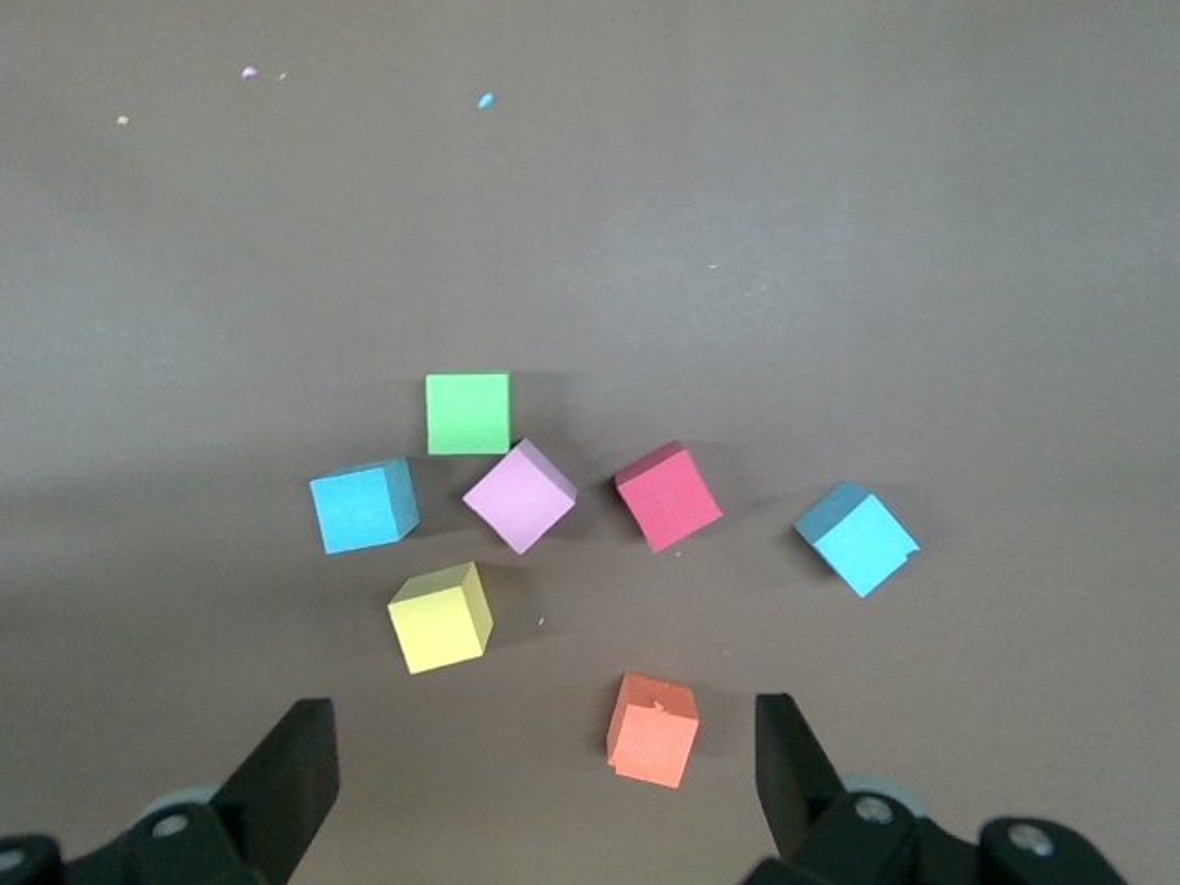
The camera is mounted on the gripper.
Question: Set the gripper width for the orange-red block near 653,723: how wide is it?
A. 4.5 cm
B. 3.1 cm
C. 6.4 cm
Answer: C

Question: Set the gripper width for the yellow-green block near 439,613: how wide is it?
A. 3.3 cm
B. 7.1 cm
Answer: B

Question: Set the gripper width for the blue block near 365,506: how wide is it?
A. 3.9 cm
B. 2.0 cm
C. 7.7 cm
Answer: C

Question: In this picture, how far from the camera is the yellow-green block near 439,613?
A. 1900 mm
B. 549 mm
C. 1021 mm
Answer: B

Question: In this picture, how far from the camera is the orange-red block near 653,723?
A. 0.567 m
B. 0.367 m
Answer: A

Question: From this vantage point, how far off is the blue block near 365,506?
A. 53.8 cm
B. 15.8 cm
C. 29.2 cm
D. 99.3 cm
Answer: A

